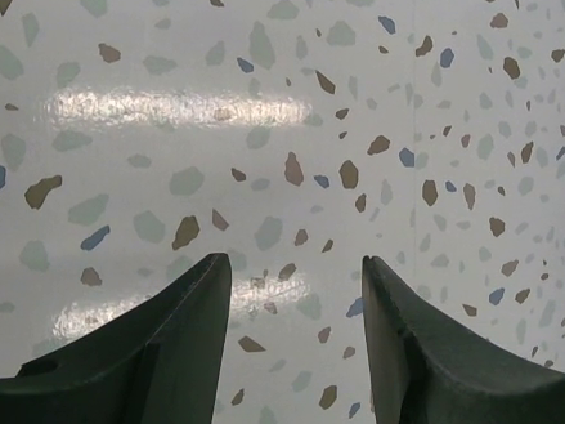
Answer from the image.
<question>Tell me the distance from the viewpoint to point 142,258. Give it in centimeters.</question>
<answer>27.2 centimeters</answer>
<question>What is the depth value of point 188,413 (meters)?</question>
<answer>0.102 meters</answer>
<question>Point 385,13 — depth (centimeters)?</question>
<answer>32.4 centimeters</answer>
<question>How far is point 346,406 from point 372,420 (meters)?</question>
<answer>0.026 meters</answer>
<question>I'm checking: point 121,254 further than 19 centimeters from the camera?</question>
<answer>yes</answer>
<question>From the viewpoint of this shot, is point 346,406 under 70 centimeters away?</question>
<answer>yes</answer>
